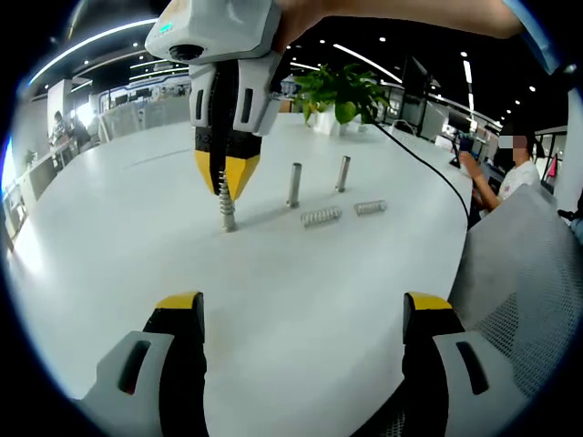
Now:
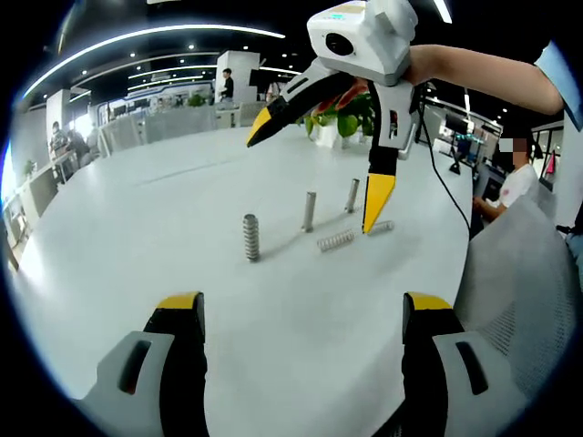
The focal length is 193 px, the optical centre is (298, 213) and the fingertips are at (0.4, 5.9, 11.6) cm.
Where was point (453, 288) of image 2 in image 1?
[450, 274]
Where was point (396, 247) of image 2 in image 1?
[388, 228]
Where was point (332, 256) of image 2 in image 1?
[317, 232]
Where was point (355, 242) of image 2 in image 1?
[343, 220]
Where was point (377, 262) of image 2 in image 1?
[366, 241]
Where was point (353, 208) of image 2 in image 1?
[345, 187]
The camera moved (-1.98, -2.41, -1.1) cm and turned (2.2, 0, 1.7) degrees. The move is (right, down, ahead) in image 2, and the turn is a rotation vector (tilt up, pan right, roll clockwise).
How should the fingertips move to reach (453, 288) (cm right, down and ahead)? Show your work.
In image 1: (450, 274)
Lens distortion: too large to triangulate
Estimated depth ≈ 18.3 cm
Right of the camera ≈ 20.8 cm
Down from the camera ≈ 10.1 cm
Offset = (right, down, depth) − fingertips = (20.8, 10.1, 18.3) − (0.4, 5.9, 11.6) = (20.4, 4.2, 6.7) cm
Would the fingertips close on that exact spot? no
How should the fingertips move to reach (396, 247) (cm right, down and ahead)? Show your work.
In image 1: (388, 228)
Lens distortion: too large to triangulate
Estimated depth ≈ 25.3 cm
Right of the camera ≈ 14.3 cm
Down from the camera ≈ 5.0 cm
Offset = (right, down, depth) − fingertips = (14.3, 5.0, 25.3) − (0.4, 5.9, 11.6) = (13.9, -0.9, 13.7) cm
Would the fingertips close on that exact spot? no
